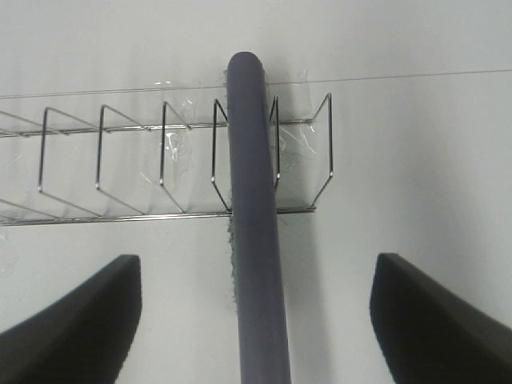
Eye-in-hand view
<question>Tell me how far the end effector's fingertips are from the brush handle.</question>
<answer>It measures 13.6 cm.</answer>
